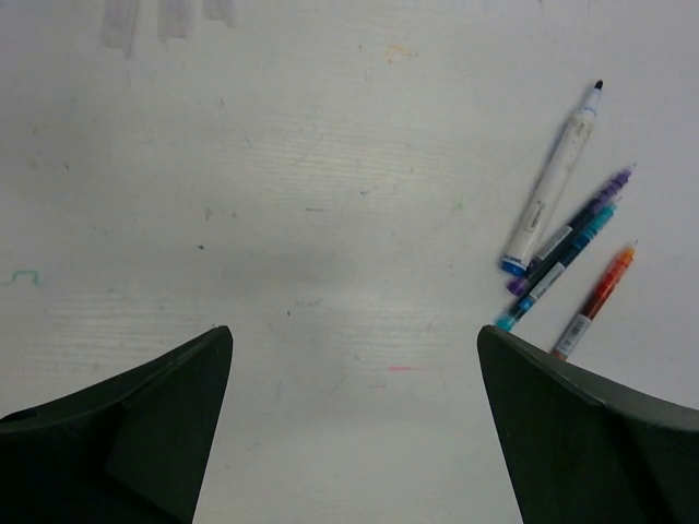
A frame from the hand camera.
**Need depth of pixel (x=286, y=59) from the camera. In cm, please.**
Roughly 25.1 cm

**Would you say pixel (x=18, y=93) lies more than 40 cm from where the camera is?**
No

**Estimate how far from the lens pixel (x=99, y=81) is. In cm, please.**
Roughly 23.7 cm

